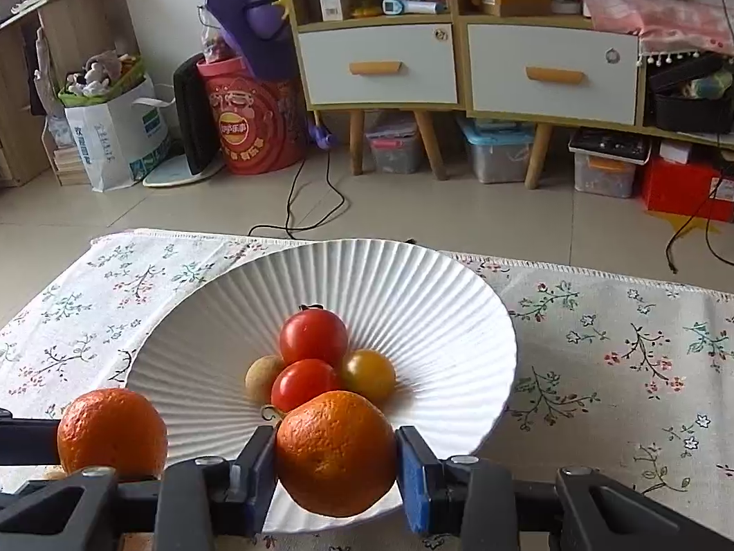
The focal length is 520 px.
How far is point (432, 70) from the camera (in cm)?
98.9
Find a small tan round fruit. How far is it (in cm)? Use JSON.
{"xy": [264, 372], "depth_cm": 27.3}
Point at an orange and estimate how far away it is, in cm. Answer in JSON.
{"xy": [333, 446], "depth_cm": 12.8}
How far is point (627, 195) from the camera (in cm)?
100.7
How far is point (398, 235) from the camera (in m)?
1.04
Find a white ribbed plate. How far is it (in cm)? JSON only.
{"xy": [407, 302], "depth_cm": 30.1}
